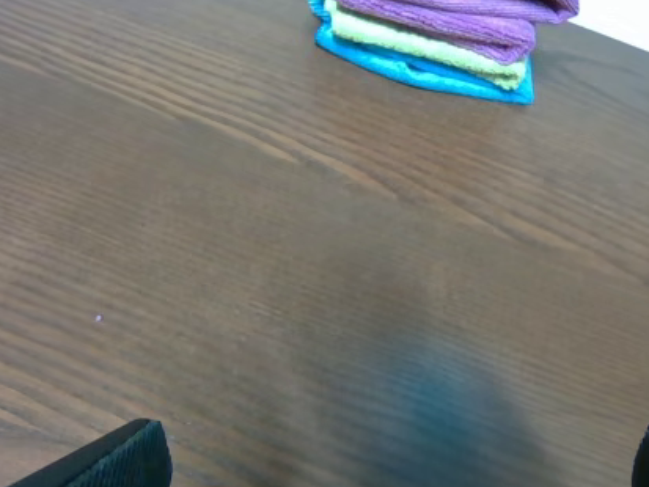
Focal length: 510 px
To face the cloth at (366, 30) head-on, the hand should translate 2.1 centimetres to the left and 6.3 centimetres up.
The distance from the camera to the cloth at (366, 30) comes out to 36.0 centimetres.
